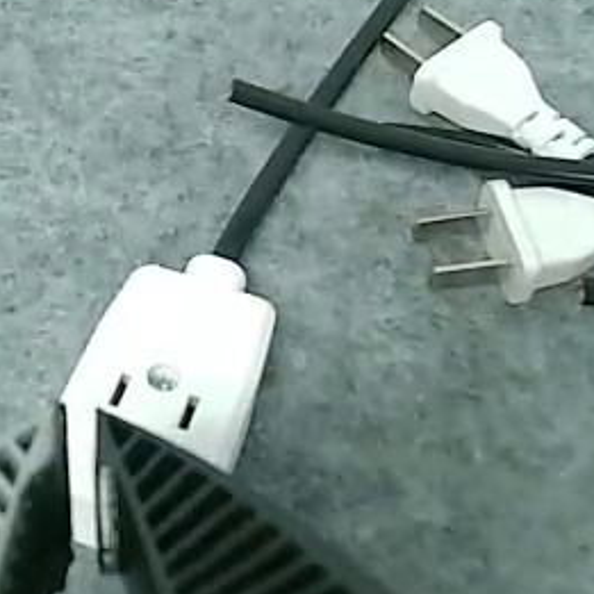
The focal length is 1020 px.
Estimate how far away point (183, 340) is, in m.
0.18
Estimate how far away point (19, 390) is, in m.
0.19
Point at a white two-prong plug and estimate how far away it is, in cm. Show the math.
Position in the image: (545, 235)
Opposite edges: (522, 189), (563, 281)
Span in the image = sqrt((563 - 522)**2 + (281 - 189)**2) = 101 px
Real span ~ 2.0 cm
Depth = focal length * real span / span in the image = 1020 * 2.0 / 101 = 20.2 cm
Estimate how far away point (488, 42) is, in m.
0.22
